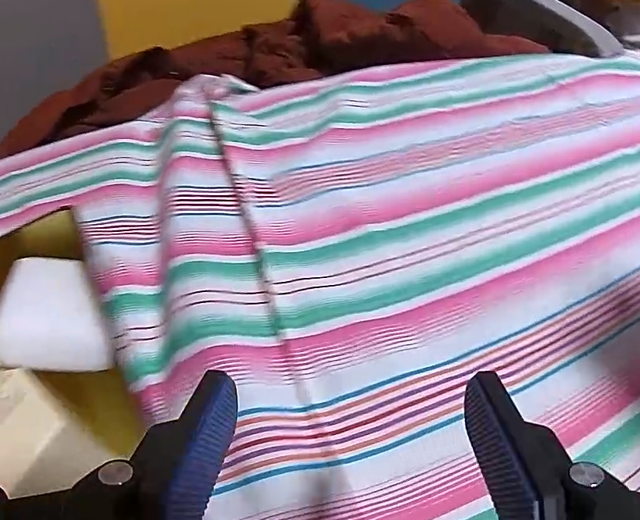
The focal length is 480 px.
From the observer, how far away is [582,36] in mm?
608

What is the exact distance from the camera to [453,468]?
0.637 ft

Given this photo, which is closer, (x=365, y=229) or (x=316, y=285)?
(x=316, y=285)

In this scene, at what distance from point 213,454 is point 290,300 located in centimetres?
16.7

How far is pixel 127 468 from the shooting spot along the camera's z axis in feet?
0.254

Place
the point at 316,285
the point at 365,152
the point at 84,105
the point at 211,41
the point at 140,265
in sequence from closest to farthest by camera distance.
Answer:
1. the point at 316,285
2. the point at 140,265
3. the point at 365,152
4. the point at 84,105
5. the point at 211,41

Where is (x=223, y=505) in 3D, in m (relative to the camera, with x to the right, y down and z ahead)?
(-0.043, 0.107, 0.188)

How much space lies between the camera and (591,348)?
23.3 centimetres

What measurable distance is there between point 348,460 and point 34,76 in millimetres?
949

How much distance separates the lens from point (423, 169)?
347mm

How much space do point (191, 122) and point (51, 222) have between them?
0.177 meters

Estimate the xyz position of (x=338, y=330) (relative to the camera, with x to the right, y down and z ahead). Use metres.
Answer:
(0.010, 0.037, 0.250)

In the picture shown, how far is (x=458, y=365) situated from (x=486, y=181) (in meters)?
0.162

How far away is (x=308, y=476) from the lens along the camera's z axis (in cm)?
19.1

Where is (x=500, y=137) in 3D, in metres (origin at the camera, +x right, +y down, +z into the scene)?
(0.151, -0.103, 0.375)

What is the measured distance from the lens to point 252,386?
0.220 metres

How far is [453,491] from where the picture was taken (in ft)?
0.612

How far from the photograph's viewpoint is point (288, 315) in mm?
257

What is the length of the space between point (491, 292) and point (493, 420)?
7.22 inches

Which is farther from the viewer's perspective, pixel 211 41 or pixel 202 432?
pixel 211 41

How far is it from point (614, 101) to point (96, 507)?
1.756ft

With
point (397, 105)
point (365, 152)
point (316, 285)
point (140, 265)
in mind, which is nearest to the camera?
point (316, 285)

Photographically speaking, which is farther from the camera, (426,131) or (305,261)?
(426,131)
